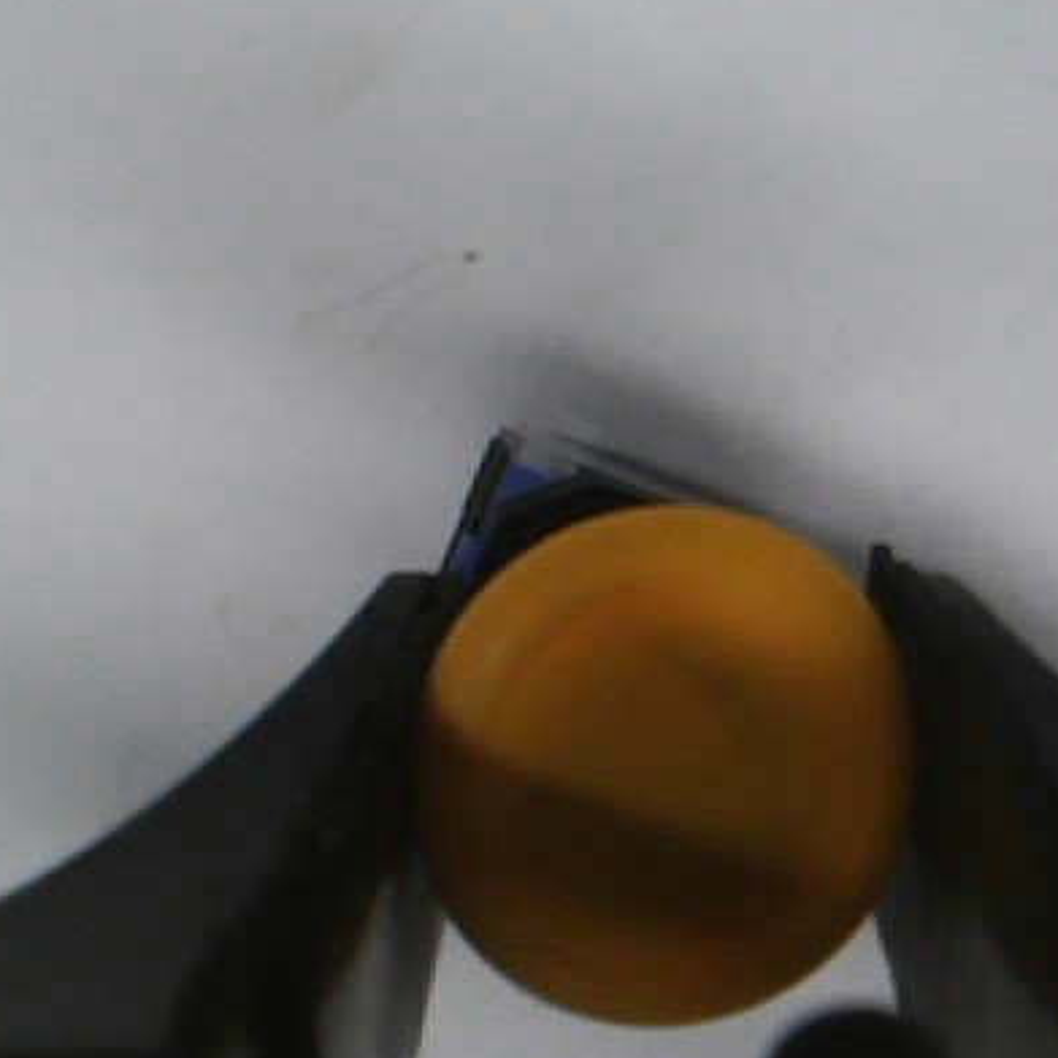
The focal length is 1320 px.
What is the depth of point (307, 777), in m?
0.08
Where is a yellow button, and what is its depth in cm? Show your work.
Pixel: (667, 742)
Edge pixels: (420, 764), (910, 764)
Size in pixels = 910 - 420 = 490 px
Physical size ≈ 3.8 cm
Distance = focal length * physical size / size in pixels = 1320 * 3.8 / 490 = 10.2 cm
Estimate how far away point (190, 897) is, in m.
0.07
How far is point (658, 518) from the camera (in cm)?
10.9
